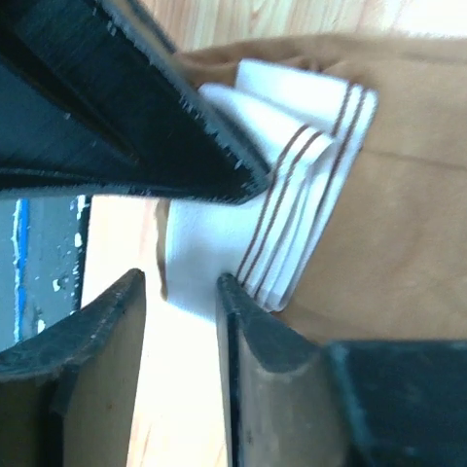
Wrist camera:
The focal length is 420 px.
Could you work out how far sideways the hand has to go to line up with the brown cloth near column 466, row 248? From here, 3.0 inches to the right.
